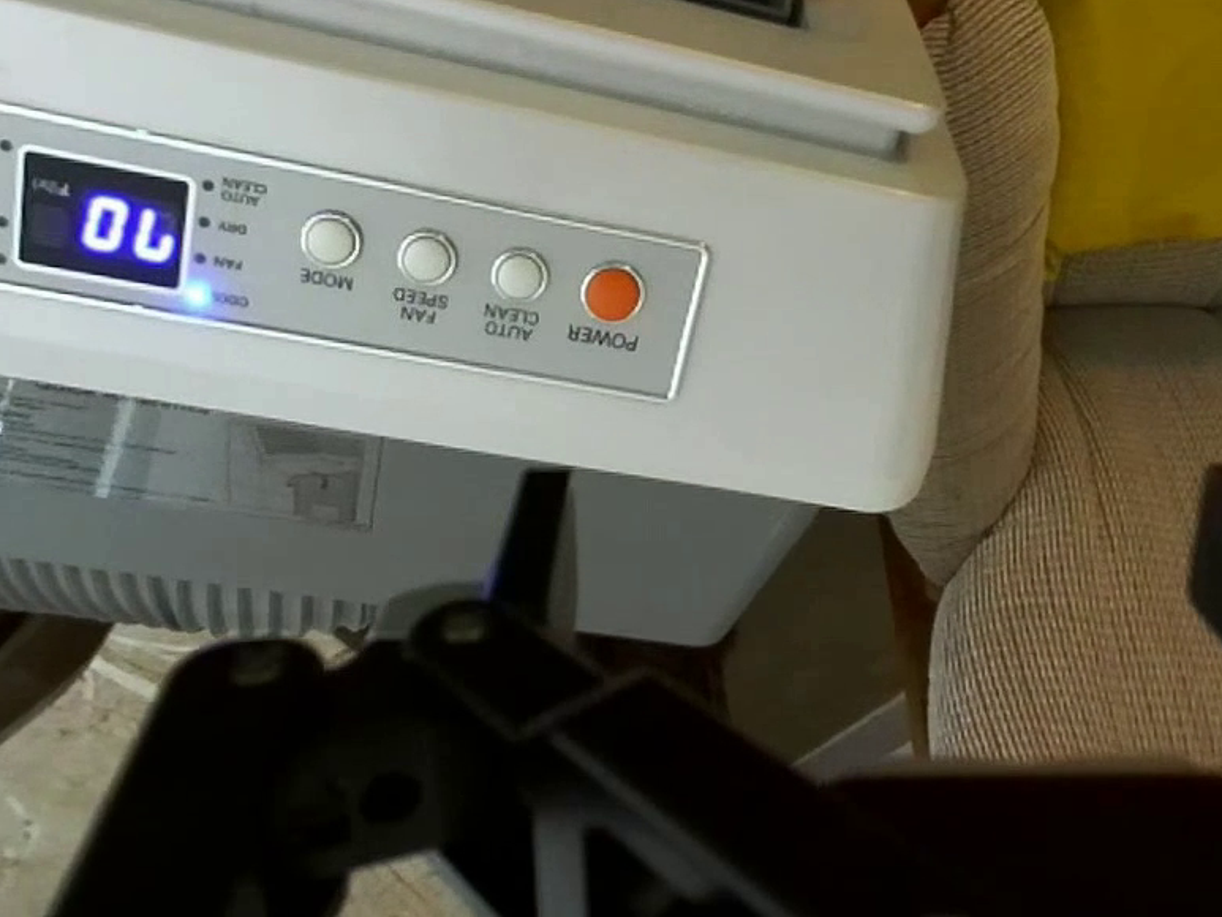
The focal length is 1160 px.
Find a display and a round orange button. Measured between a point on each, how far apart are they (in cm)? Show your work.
Display: pixel (101, 211), depth ~ 30.5 cm
Round orange button: pixel (614, 290), depth ~ 33.1 cm
Gap across the image ~ 13.4 cm
Depth gap = 33.1 - 30.5 = 2.6 cm
Total distance = sqrt(gap across the image**2 + depth gap**2) = sqrt(13.4**2 + 2.6**2) = 13.6 cm
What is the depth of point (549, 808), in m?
0.094
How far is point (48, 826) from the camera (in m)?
0.824
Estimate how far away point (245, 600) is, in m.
0.473
